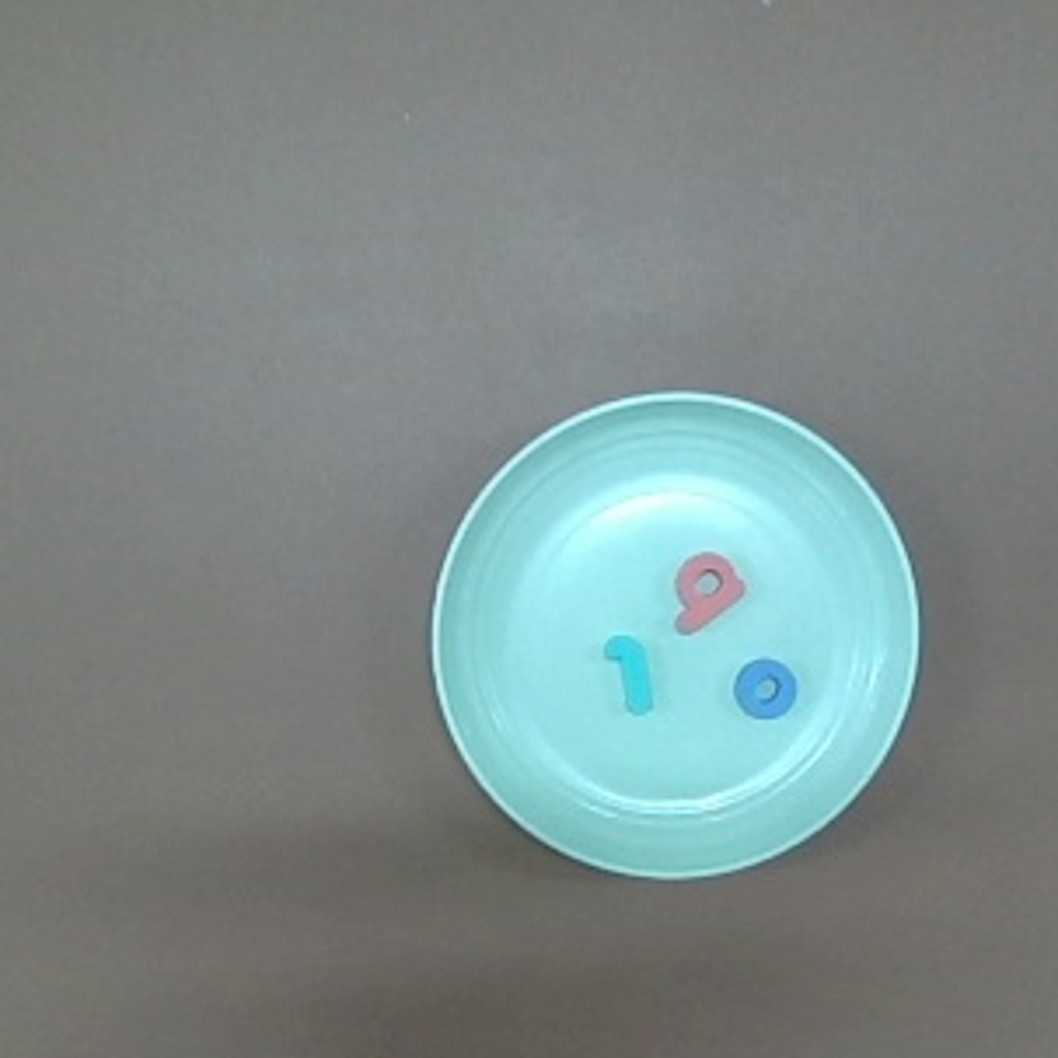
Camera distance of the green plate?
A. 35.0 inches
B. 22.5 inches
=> B. 22.5 inches
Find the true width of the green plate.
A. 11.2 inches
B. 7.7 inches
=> B. 7.7 inches
